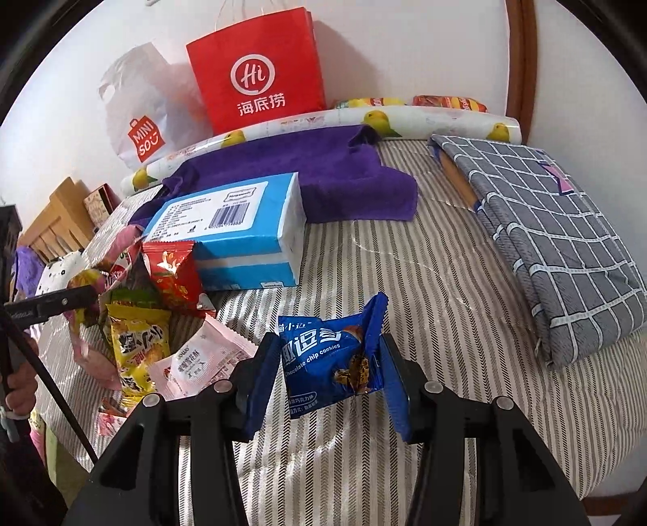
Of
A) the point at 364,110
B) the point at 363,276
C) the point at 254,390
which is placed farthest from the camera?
the point at 364,110

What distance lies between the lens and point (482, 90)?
38.4 cm

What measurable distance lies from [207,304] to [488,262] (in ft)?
0.790

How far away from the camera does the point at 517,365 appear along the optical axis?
0.414ft

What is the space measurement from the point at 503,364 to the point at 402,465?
0.093 m

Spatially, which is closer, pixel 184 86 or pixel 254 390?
pixel 254 390

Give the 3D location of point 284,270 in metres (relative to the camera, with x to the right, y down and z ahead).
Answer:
(-0.032, -0.004, 0.180)

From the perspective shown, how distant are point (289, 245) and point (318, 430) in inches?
4.87

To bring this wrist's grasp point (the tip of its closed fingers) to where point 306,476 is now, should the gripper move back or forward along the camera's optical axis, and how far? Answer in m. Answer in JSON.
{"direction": "back", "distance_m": 0.021}

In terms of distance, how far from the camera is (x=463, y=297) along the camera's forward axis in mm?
170

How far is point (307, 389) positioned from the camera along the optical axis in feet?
0.335

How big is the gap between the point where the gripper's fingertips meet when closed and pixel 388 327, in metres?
0.052

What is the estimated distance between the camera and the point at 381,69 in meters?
0.392

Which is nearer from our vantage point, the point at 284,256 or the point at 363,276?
the point at 284,256

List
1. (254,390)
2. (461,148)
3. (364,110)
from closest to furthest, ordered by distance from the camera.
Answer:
(254,390)
(461,148)
(364,110)

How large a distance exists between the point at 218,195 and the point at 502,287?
0.256 metres

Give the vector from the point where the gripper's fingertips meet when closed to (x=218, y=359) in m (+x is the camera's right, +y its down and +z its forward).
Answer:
(-0.073, 0.018, 0.014)

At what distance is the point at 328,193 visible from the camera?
0.745 ft

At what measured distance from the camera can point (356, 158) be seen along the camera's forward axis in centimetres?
29.3

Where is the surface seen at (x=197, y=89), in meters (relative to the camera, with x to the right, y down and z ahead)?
(-0.299, -0.425, 0.389)

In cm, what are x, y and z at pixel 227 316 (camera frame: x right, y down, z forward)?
(-8.1, 3.2, 18.5)

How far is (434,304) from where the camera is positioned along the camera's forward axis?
170 mm

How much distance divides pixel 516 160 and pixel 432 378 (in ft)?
1.079

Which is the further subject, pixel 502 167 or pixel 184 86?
pixel 184 86

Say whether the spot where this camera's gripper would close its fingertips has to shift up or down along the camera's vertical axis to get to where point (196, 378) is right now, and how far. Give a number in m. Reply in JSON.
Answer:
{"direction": "down", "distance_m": 0.029}

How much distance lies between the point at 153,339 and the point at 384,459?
16.9 centimetres

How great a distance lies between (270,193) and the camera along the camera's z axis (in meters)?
0.185
